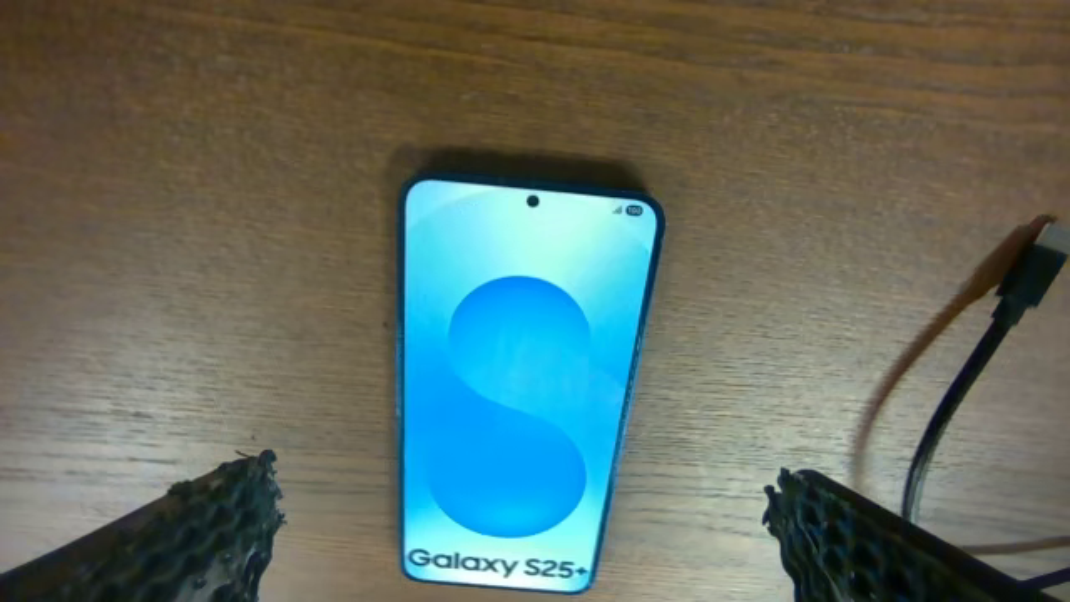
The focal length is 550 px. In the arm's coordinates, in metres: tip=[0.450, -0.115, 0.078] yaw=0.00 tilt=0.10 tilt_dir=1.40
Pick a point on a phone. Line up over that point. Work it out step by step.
Phone: at (529, 258)
Spot straight below the gripper: (529, 324)
Offset right in the image ~ 0.000 m
Offset up in the image ~ 0.021 m
Image right, in the arm's axes = (cos(yaw), sin(yaw)) = (cos(0.00), sin(0.00)) = (1.000, 0.000)
Image up, in the arm's axes = (-sin(yaw), cos(yaw)) = (0.000, 1.000)
Move = offset right * image right + offset up * image up = 0.000 * (1.000, 0.000) + 0.021 * (0.000, 1.000) = (0.000, 0.021) m
Goal = tip + move = (0.450, -0.115) + (0.000, 0.021) = (0.450, -0.094) m
Distance to move = sqrt(0.000**2 + 0.021**2) = 0.021 m
Lined up to begin with (within 0.02 m)? 0.021 >= 0.02, so no
